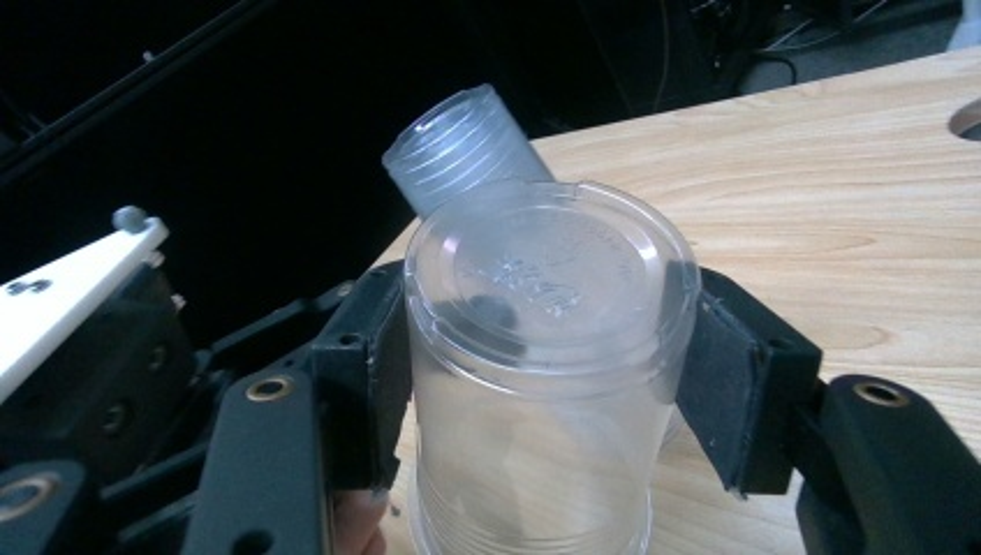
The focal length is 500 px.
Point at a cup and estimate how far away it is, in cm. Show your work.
Pixel: (554, 283)
Edges: (412, 367), (681, 367)
Apparent size = 681 - 412 = 269 px
Actual size ≈ 4.6 cm
Depth = focal length × actual size / apparent size = 500 × 4.6 / 269 = 8.6 cm
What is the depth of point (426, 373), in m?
0.086
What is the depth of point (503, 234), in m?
0.096
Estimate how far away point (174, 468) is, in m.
0.066
